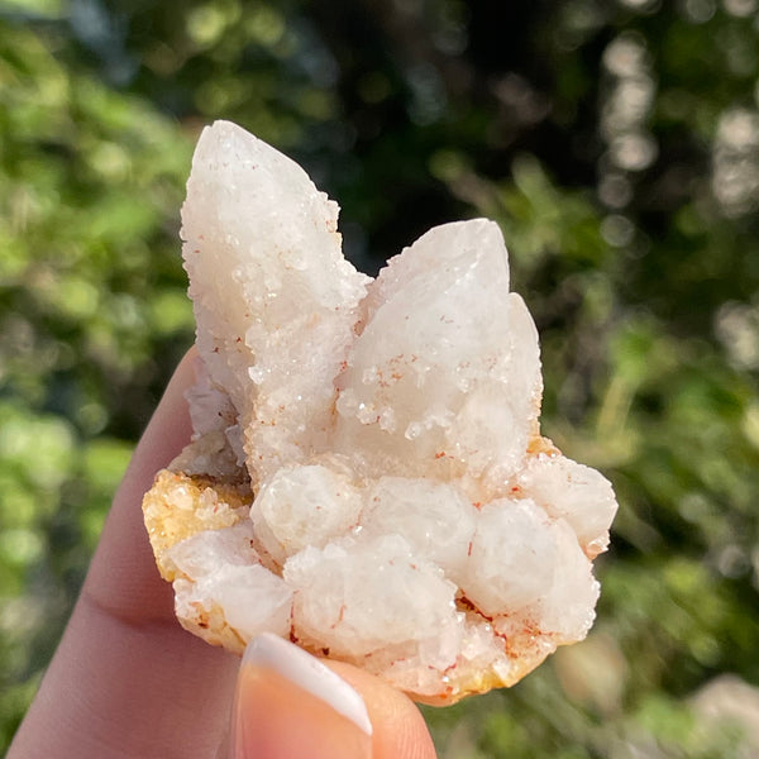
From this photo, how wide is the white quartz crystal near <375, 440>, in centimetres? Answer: I'd say 3.4 centimetres.
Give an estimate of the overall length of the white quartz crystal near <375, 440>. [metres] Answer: 0.051 metres.
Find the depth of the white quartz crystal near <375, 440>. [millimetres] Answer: It's about 108 millimetres away.
